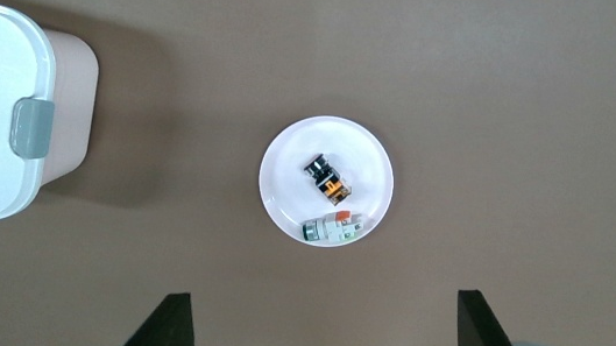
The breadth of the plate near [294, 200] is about 7.2 inches.
